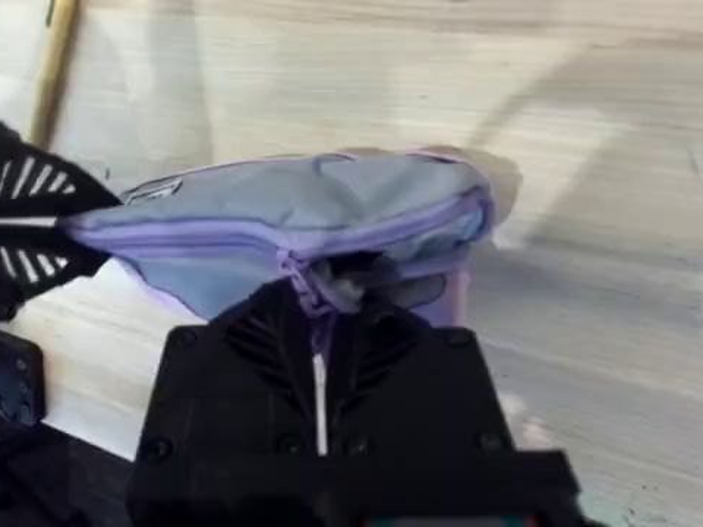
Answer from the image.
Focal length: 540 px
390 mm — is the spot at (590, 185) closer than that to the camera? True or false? True
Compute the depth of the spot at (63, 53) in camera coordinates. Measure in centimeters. I'd estimate 31.9 cm.
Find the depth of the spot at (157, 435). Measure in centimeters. That's 11.5 cm.
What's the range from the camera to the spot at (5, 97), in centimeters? I'd say 34.5 cm.
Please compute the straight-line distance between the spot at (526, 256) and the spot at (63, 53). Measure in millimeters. About 296 mm.
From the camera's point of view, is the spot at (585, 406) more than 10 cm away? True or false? True
